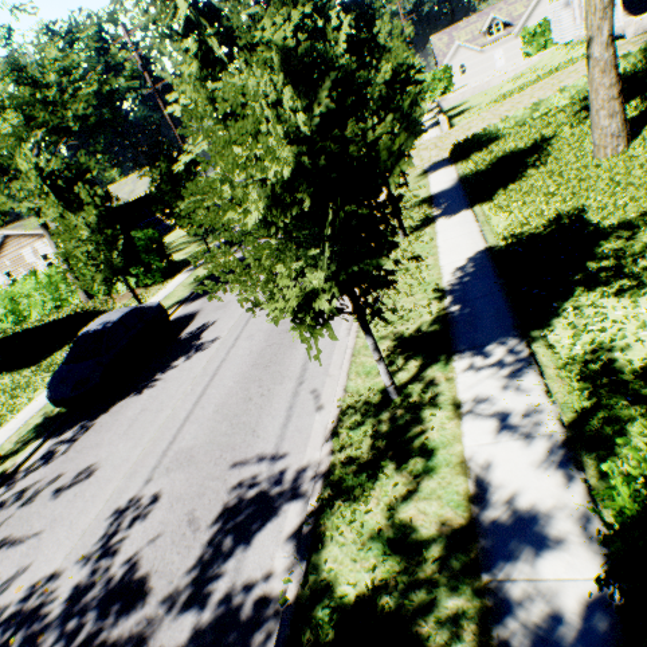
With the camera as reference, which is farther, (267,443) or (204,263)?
(204,263)

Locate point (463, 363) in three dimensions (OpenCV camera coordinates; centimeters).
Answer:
(229, 66, 716)

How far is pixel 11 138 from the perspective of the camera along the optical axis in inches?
976

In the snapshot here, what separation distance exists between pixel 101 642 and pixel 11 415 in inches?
490

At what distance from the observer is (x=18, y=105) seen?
1925 centimetres

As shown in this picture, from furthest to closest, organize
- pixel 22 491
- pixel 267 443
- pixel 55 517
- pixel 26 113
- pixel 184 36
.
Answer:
pixel 26 113 → pixel 22 491 → pixel 55 517 → pixel 267 443 → pixel 184 36

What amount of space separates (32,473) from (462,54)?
248 feet

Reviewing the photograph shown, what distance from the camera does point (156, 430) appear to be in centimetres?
943

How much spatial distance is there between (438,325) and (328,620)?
5599mm

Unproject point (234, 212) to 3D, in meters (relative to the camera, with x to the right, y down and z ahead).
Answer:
(-0.98, -1.20, 4.67)

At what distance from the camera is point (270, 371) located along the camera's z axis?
32.2 ft

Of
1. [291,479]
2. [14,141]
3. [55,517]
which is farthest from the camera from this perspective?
[14,141]

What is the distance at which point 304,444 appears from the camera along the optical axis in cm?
706

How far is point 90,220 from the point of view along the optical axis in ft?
50.3

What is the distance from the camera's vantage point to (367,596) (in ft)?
14.3

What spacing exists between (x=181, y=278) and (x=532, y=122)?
1845cm

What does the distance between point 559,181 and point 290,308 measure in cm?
1035

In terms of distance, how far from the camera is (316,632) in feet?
13.9

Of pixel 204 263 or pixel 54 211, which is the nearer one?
pixel 54 211

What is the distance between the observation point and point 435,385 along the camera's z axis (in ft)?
22.7

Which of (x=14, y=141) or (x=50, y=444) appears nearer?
(x=50, y=444)

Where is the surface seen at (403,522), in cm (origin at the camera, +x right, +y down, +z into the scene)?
(92, 231, 497)

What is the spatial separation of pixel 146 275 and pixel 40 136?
9.81 meters
